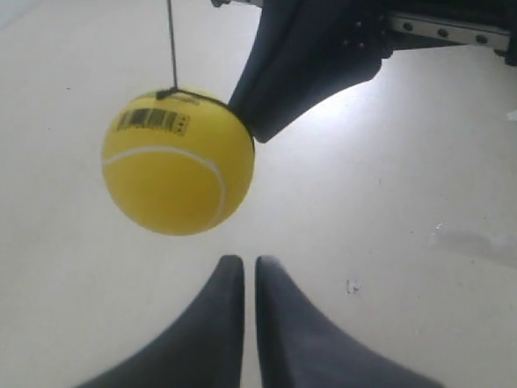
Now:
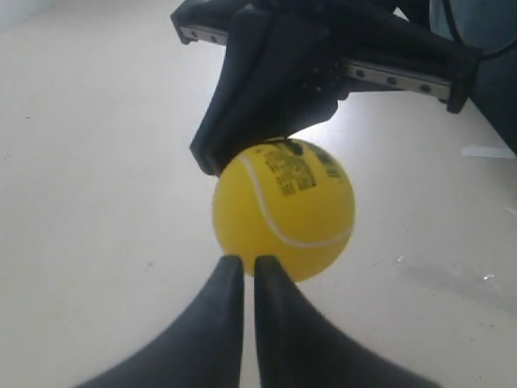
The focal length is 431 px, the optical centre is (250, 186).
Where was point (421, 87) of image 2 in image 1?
[476, 38]
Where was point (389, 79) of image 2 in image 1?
[439, 31]
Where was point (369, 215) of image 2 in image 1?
[406, 183]
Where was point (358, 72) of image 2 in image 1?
[405, 25]
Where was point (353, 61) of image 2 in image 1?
[400, 13]
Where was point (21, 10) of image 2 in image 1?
out of view
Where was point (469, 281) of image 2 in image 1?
[512, 251]
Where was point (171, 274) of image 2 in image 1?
[205, 239]
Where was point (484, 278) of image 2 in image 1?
out of view
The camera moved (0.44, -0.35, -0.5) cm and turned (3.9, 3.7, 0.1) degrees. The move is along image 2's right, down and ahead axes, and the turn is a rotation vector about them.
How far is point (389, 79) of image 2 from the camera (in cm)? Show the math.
Match in image 1: (439, 31)
Lens distortion: small
With the camera's turn undone = (439, 31) rotated by (-3.9, -3.7, -0.1) degrees = (403, 67)
Shift in x = 403 - 389 = 14 px
Pixels from centre = 403 - 250 = 153 px
Depth = (focal length * move right - pixels from centre * move ahead) / shift = (431 * 0.44 - 153 * (-0.5)) / 14 = (189.64 - (-76.5)) / 14 = 266.14 / 14 = 19.0 cm
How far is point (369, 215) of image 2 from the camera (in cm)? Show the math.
Match in image 1: (406, 183)
Lens distortion: small
With the camera's turn undone = (406, 183) rotated by (-3.9, -3.7, -0.1) degrees = (375, 212)
Shift in x = 375 - 369 = 6 px, too small to triangulate
Estimated depth: about 38.9 cm
